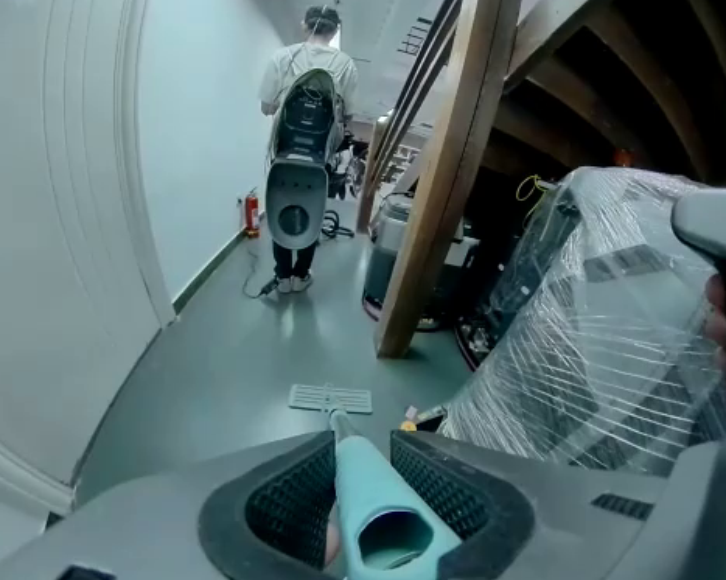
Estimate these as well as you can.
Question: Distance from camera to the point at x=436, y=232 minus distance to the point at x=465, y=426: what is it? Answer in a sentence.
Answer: The gap is 35.9 centimetres.

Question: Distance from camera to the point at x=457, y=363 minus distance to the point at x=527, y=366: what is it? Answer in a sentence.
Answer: The gap is 99.5 centimetres.

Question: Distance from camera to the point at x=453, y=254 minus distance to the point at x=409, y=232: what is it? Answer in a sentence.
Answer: The gap is 32.4 centimetres.

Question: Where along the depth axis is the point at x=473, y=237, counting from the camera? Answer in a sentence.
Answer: That's 139.3 centimetres.

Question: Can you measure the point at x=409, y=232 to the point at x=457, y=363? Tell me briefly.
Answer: Approximately 94.3 centimetres.

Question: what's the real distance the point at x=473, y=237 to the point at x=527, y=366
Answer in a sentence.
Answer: They're about 109.5 centimetres apart.

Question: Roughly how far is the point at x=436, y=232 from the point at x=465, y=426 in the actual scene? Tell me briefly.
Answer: 76.5 centimetres or so.

